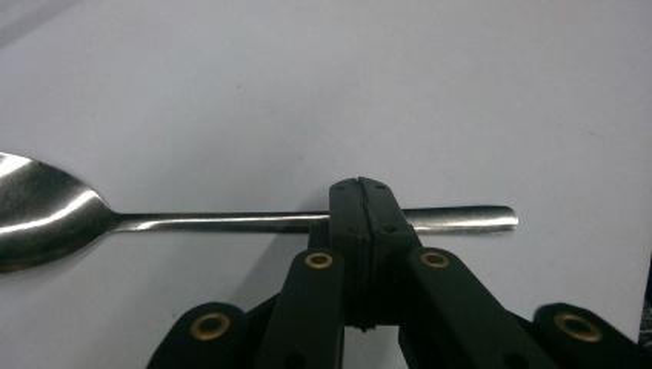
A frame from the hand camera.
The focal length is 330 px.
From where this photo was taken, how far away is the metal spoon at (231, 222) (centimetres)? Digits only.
11.1

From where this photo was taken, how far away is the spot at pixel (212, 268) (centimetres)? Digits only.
10.5

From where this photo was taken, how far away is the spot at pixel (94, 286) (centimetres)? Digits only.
9.9

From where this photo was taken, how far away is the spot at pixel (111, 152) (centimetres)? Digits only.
11.6

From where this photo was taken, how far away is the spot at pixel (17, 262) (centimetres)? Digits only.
9.9

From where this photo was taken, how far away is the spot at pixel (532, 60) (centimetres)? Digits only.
15.9

